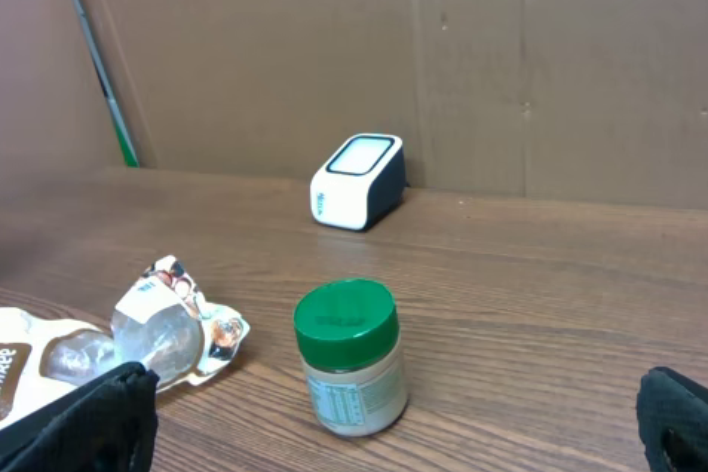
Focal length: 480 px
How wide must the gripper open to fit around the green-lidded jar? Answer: About 6.1 cm across.
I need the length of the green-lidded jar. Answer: 10.1 cm end to end.
